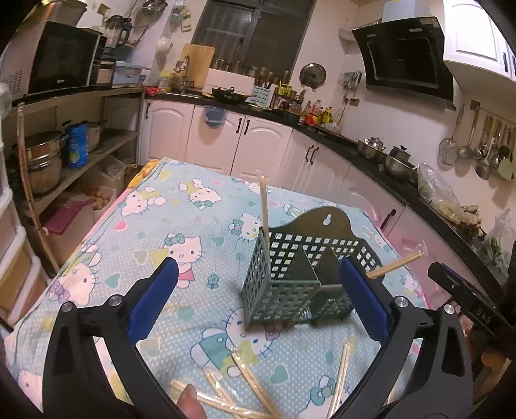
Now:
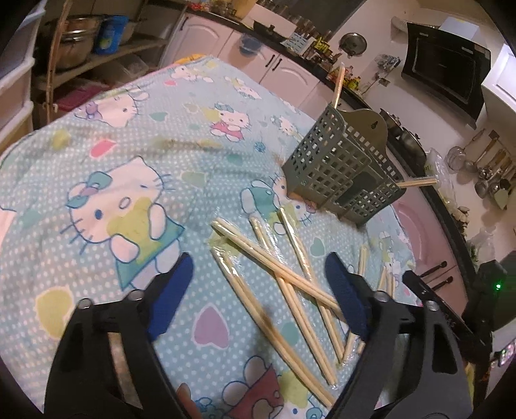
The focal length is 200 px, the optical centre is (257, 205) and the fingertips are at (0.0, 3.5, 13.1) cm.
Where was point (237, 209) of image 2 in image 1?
[190, 365]
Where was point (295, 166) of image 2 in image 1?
[247, 298]
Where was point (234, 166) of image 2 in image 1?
[184, 322]
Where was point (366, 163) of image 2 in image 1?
[316, 287]
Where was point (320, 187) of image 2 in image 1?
[276, 315]
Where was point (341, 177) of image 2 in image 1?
[293, 304]
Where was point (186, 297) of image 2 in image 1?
out of view
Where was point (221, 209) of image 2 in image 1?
[175, 370]
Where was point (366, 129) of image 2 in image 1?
[319, 228]
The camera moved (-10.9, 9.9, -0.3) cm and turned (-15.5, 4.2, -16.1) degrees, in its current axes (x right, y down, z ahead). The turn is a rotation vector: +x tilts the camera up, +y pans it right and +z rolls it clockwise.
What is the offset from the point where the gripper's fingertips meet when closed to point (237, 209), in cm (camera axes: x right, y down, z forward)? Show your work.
Match in image 1: (190, 365)
Lens distortion: too large to triangulate
Estimated depth ≈ 19.2 cm
Right of the camera = (x − centre x) × depth / focal length = (237 − 257) × 19.2 / 200 = -1.9 cm
Down from the camera = (y − centre y) × depth / focal length = (209 − 205) × 19.2 / 200 = 0.4 cm
Offset = (right, down, depth) − fingertips = (-1.9, 0.4, 19.2) − (0.0, 3.5, 13.1) = (-1.9, -3.1, 6.1) cm
Is that point where the fingertips would close? no
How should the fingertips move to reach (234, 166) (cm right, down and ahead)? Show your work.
Match in image 1: (184, 322)
Lens distortion: too large to triangulate
Estimated depth ≈ 22.9 cm
Right of the camera = (x − centre x) × depth / focal length = (234 − 257) × 22.9 / 200 = -2.6 cm
Down from the camera = (y − centre y) × depth / focal length = (166 − 205) × 22.9 / 200 = -4.5 cm
Offset = (right, down, depth) − fingertips = (-2.6, -4.5, 22.9) − (0.0, 3.5, 13.1) = (-2.6, -8.0, 9.8) cm
Is that point where the fingertips would close? no
